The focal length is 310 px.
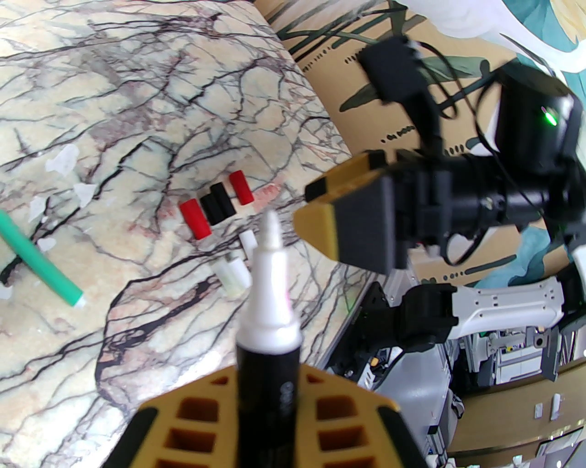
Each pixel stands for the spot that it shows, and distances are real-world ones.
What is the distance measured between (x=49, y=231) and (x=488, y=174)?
12.70 inches

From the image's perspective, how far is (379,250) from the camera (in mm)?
166

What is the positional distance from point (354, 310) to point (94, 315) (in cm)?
36.2

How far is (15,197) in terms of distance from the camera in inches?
6.77

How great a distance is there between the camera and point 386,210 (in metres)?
0.158

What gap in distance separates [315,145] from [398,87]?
347 mm

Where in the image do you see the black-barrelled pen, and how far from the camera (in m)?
(269, 384), 0.054 m

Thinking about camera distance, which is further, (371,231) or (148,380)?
(148,380)

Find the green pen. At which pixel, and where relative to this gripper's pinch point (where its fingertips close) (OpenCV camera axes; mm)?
(39,263), offset (-156, -19, 75)

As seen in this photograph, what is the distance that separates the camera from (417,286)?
36.8 centimetres

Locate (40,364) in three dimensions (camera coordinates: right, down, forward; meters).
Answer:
(-0.163, 0.100, 0.151)

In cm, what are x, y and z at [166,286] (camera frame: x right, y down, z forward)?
(-8.7, 5.3, 25.0)

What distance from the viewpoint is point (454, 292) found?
33.6 cm

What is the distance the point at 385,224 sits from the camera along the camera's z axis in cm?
16.0

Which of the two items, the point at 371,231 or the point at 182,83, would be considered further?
the point at 182,83

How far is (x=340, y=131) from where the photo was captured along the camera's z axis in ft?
2.135

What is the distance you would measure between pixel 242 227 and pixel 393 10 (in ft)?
1.791

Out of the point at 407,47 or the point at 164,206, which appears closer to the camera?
the point at 407,47

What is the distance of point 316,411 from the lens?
0.221 ft
